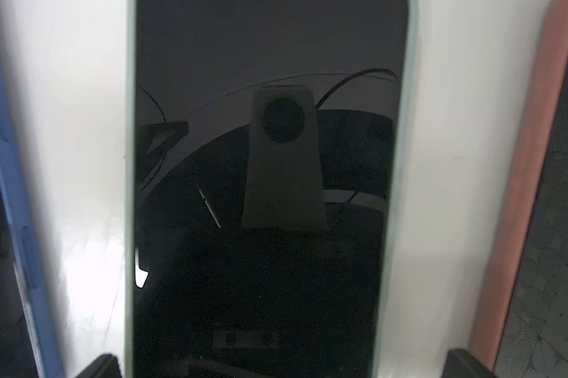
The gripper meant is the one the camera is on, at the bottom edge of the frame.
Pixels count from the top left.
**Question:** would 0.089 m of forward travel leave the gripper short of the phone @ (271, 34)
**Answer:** no

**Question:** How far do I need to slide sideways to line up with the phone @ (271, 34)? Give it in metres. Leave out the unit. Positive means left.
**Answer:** 0.003

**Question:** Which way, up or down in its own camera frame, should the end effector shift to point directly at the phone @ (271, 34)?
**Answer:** up

